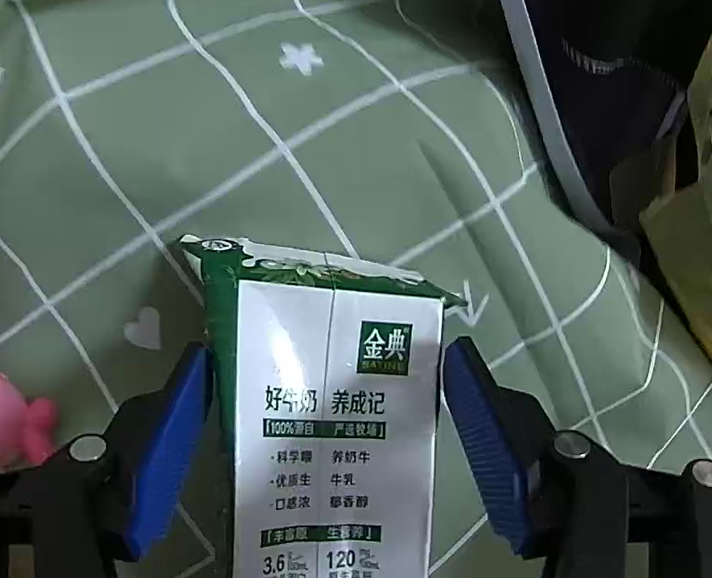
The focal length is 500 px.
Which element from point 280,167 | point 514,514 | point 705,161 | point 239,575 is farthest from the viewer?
point 705,161

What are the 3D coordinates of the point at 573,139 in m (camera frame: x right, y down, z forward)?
(0.102, -0.067, 0.206)

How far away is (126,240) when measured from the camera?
134 mm

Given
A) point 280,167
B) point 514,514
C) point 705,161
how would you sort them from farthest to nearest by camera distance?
point 705,161
point 280,167
point 514,514

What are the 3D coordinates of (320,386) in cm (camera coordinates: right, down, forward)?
(-0.8, 2.4, 12.0)

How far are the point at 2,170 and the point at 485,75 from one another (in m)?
0.18

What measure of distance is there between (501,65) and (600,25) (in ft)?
0.17

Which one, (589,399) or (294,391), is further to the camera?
(589,399)

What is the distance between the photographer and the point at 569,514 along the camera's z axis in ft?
0.23

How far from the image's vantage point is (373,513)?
119 mm

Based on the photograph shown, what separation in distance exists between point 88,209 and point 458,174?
0.373 ft

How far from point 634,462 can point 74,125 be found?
0.25 meters

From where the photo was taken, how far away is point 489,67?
191 mm

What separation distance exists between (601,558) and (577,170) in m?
0.19

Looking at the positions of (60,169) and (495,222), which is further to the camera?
(495,222)

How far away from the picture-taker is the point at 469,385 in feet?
0.36

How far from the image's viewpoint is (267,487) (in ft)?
0.37

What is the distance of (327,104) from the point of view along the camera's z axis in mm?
143

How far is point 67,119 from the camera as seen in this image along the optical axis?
11.8 centimetres

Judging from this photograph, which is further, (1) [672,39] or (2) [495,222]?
(1) [672,39]

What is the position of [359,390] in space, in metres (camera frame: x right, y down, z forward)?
(0.001, 0.025, 0.122)

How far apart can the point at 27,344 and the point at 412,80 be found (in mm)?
160

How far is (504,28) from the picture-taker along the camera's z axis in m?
0.20
